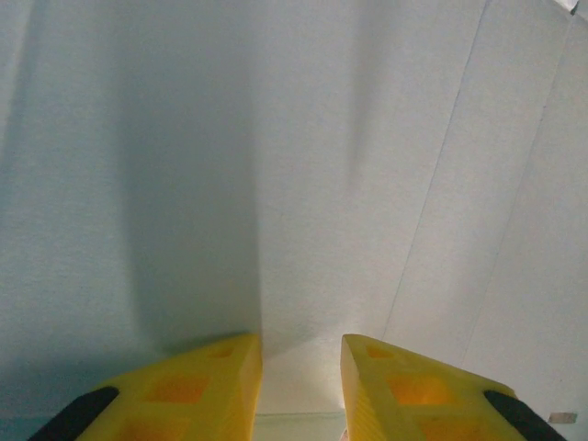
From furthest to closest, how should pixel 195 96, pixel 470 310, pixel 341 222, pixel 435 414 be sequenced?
pixel 470 310
pixel 341 222
pixel 195 96
pixel 435 414

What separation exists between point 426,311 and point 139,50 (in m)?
0.109

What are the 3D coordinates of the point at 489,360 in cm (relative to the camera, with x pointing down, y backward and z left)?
(5.4, -13.6, -7.5)

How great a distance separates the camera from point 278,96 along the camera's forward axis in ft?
0.278

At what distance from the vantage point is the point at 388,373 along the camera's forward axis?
0.069 m

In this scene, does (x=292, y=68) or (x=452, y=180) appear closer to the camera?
(x=292, y=68)

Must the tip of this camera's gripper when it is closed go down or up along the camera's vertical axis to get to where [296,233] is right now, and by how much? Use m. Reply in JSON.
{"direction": "up", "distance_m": 0.031}

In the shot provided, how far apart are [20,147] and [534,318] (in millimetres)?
175

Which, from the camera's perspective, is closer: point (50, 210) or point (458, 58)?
point (50, 210)

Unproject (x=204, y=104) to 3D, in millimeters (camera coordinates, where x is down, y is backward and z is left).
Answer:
(-25, -79, 20)

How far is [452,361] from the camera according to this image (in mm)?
128

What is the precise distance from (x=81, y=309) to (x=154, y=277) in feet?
0.053

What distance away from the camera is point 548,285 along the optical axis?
143 millimetres

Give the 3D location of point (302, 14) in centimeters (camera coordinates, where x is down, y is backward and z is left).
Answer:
(-4.8, -8.3, -0.2)

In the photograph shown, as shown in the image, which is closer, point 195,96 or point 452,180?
point 195,96

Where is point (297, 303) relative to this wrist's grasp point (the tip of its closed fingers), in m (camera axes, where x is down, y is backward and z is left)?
(-0.011, -0.005, 0.000)

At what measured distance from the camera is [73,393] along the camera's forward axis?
79mm

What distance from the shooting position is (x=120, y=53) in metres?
0.071

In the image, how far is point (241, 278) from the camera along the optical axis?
0.295 ft

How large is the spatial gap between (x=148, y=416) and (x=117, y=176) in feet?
0.152

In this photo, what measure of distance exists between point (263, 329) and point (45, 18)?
81 millimetres

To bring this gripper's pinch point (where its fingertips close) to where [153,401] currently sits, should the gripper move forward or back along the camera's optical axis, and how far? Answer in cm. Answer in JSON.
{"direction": "back", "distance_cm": 3.1}

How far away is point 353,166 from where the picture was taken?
0.096 m

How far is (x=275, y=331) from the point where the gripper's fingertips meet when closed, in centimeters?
0.8

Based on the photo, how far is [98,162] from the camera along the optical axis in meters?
0.073

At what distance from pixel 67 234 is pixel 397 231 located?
8.4 cm

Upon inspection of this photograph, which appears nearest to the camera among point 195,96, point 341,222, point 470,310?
point 195,96
